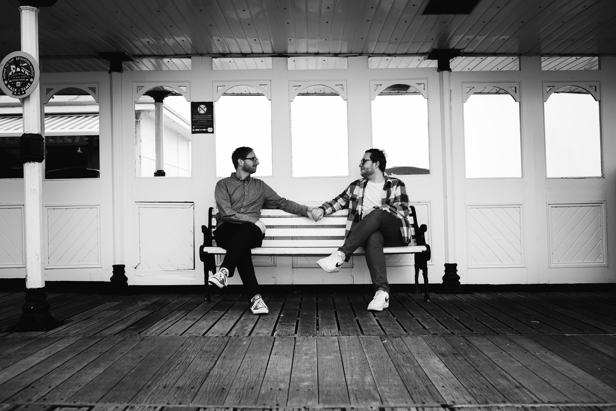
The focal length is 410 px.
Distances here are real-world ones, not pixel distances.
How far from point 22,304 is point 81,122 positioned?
7.17ft

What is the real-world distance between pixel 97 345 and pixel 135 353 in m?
0.36

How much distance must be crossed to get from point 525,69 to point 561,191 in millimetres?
1513

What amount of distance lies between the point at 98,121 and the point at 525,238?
523cm

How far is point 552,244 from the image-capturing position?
4812mm

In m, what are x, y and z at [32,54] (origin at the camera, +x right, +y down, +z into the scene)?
(-2.13, -1.17, 3.18)

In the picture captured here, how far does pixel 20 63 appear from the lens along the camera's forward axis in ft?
10.2

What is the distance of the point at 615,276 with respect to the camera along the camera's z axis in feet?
15.7

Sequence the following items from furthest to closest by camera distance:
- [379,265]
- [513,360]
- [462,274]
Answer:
[462,274] → [379,265] → [513,360]

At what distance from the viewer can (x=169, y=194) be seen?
4.82 metres

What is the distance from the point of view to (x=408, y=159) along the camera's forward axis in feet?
15.9

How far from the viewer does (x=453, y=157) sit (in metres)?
4.80

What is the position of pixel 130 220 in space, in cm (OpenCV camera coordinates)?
(-209, 17, 482)

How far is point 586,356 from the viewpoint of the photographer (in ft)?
8.02

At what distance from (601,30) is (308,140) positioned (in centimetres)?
325

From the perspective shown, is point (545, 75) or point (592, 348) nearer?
point (592, 348)

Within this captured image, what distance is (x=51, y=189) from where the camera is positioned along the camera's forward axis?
4887 mm

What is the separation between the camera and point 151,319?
3.45 metres

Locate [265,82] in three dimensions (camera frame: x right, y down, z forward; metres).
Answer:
(-0.50, -1.45, 4.86)

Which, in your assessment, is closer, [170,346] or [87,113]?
[170,346]

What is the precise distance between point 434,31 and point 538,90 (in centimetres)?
163

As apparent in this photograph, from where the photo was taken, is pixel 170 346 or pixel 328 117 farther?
pixel 328 117

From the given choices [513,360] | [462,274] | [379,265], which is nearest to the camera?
[513,360]
